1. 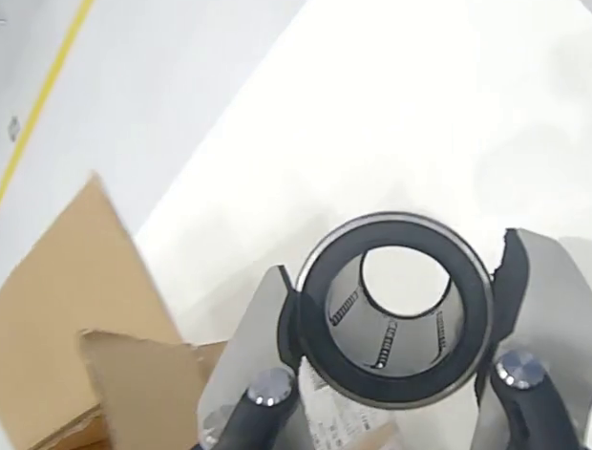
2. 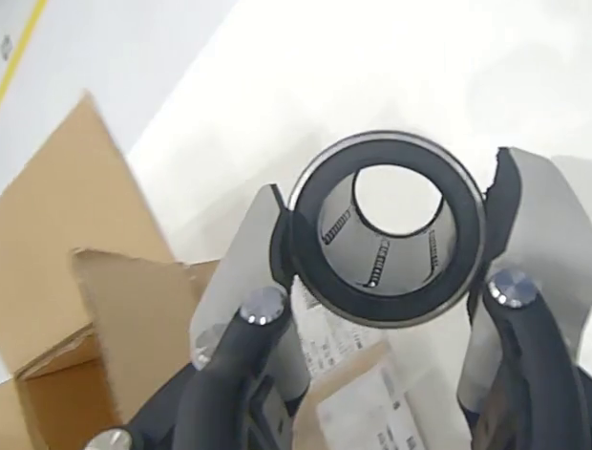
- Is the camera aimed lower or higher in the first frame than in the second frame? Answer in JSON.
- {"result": "higher"}
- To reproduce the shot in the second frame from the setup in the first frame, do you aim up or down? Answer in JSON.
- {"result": "down"}
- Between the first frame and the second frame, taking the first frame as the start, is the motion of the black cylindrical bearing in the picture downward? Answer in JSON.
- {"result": "no"}
